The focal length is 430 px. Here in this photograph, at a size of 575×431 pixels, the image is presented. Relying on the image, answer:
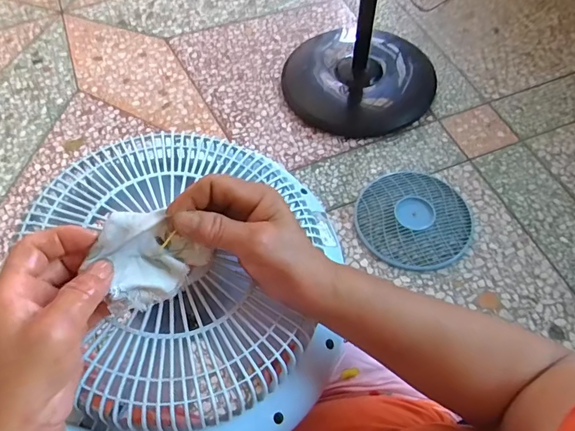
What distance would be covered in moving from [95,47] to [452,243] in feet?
4.00

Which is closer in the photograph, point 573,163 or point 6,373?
point 6,373

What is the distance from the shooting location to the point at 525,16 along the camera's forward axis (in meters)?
1.32

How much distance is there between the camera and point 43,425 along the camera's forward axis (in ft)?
0.76

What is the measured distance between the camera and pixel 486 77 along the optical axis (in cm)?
121.9

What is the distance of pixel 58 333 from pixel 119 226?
0.08 m

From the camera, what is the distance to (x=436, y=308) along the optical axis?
348mm

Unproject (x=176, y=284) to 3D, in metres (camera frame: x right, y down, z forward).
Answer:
(-0.080, 0.050, 0.305)

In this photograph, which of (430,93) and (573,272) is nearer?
(573,272)

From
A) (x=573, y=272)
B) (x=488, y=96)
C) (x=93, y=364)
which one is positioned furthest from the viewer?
(x=488, y=96)

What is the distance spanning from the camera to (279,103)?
1223mm

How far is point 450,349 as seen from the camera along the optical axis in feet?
1.13

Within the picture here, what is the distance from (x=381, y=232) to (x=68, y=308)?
82.3 cm

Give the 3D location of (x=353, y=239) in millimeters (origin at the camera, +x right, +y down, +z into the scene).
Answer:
(152, 56, 999)

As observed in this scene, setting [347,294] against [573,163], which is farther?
[573,163]

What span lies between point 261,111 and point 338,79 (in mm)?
231

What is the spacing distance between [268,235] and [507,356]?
8.79 inches

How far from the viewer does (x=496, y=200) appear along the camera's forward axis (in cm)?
102.5

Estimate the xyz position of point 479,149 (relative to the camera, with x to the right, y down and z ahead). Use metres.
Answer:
(0.476, -0.161, 1.104)

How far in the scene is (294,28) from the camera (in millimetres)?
1379

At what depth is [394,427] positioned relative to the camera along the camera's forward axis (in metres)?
0.41

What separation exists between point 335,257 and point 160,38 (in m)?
1.18

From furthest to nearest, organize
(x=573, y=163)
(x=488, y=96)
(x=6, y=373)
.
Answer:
(x=488, y=96) > (x=573, y=163) > (x=6, y=373)
